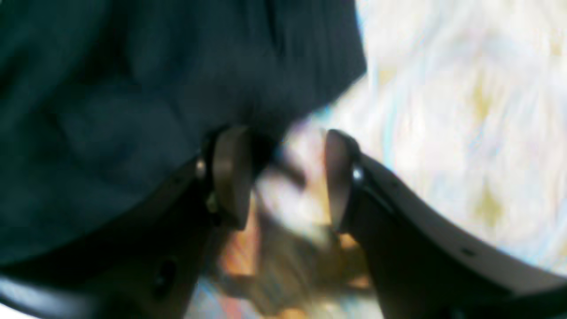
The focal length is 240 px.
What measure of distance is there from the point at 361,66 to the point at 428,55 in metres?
0.032

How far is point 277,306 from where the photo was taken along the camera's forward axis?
13.1 cm

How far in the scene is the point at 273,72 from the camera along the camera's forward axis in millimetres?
132

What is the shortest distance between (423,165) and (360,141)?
0.032 m

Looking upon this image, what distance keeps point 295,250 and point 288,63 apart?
101mm

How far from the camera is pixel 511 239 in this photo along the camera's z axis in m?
0.108

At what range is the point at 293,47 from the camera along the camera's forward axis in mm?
130

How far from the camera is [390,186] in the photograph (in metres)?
0.076

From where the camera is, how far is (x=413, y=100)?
12.2 cm

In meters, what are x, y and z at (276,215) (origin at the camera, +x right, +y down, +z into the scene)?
(-0.004, 0.031, 0.135)

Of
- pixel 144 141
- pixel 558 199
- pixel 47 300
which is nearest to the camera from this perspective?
pixel 47 300

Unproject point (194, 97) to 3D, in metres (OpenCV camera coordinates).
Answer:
(-0.052, -0.037, 0.142)

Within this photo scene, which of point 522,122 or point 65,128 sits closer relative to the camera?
point 522,122

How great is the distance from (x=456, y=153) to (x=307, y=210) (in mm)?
78

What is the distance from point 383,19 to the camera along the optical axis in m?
0.127

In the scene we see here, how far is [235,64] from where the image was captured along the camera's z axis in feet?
0.450

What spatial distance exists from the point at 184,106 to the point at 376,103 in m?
0.107

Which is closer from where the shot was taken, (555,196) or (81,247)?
(81,247)

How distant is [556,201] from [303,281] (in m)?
0.122

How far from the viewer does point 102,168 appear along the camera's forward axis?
0.482 ft

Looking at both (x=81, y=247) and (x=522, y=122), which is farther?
(x=522, y=122)

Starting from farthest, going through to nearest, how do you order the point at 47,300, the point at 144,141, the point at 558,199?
the point at 144,141 → the point at 558,199 → the point at 47,300

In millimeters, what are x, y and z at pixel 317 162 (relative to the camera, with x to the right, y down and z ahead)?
(18, 1, 132)
